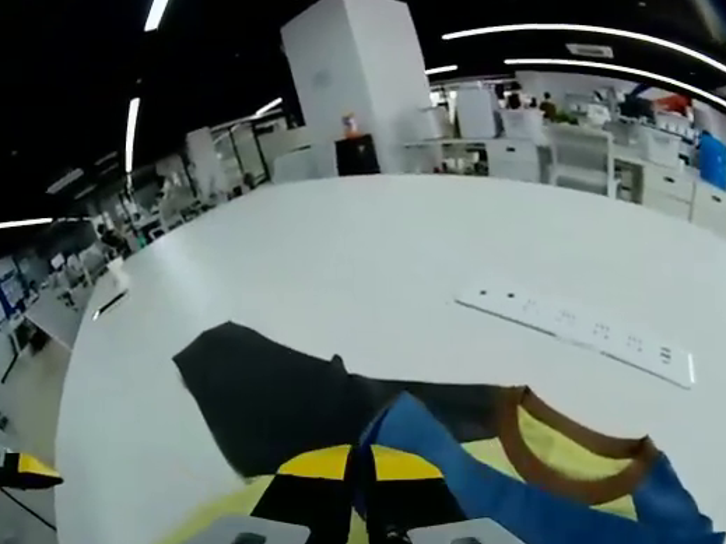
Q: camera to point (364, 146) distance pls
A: It's roughly 95.7 inches from the lens.
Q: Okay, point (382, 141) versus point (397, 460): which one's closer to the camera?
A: Point (397, 460), by the look of it.
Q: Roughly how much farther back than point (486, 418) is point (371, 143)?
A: Point (371, 143) is 90.2 inches farther back.
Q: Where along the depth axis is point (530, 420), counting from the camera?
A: Roughly 6.8 inches from the viewpoint.
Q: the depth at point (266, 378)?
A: Looks like 10.7 inches.
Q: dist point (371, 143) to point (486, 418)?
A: 102.9 inches or so.
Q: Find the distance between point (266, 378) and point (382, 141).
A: It comes to 100.3 inches.
